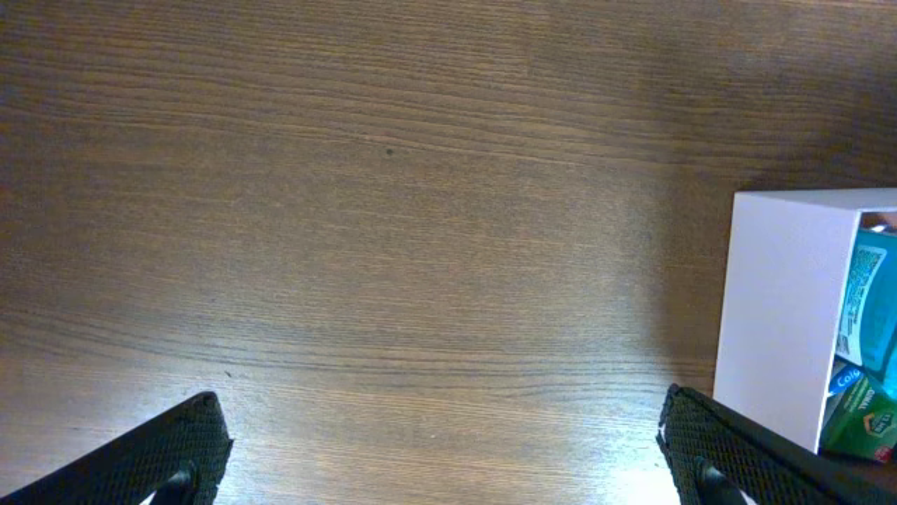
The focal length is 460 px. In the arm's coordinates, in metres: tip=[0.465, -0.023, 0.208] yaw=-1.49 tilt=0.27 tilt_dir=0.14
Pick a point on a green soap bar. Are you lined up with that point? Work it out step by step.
Green soap bar: pixel (861, 411)
Where the gripper would land: (454, 243)
Error right in the image ≈ 0.269 m
Error up in the image ≈ -0.104 m
Image right, in the arm's axes = (cos(yaw), sin(yaw)) = (cos(-1.49), sin(-1.49)) = (0.081, -0.997)
Image up, in the arm's axes = (-sin(yaw), cos(yaw)) = (0.997, 0.081)
Move = error right * image right + error up * image up = 0.269 * (0.081, -0.997) + (-0.104) * (0.997, 0.081) = (-0.082, -0.277) m
Goal = tip + move = (0.465, -0.023) + (-0.082, -0.277) = (0.383, -0.300) m
Distance to move = sqrt((-0.082)^2 + (-0.277)^2) = 0.289 m
Lined up (within 0.02 m)? 0.289 >= 0.02, so no
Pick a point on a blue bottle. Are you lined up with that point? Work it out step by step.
Blue bottle: pixel (866, 338)
Where the gripper would land: (454, 243)
Error right in the image ≈ 0.194 m
Error up in the image ≈ -0.027 m
Image right, in the arm's axes = (cos(yaw), sin(yaw)) = (cos(-1.49), sin(-1.49)) = (0.081, -0.997)
Image up, in the arm's axes = (-sin(yaw), cos(yaw)) = (0.997, 0.081)
Move = error right * image right + error up * image up = 0.194 * (0.081, -0.997) + (-0.027) * (0.997, 0.081) = (-0.011, -0.196) m
Goal = tip + move = (0.465, -0.023) + (-0.011, -0.196) = (0.454, -0.219) m
Distance to move = sqrt((-0.011)^2 + (-0.196)^2) = 0.196 m
Lined up (within 0.02 m)? 0.196 >= 0.02, so no
